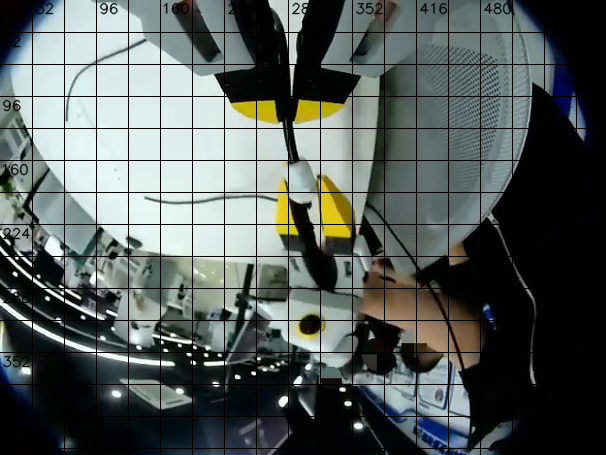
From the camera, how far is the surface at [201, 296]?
4653 mm
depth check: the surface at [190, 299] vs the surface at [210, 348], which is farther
The surface at [210, 348]
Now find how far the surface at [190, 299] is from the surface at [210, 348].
2102 mm
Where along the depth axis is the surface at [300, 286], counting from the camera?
215 mm
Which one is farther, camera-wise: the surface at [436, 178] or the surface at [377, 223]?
The surface at [377, 223]
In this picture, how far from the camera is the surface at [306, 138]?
291 mm
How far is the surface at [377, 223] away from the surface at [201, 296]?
5413 mm
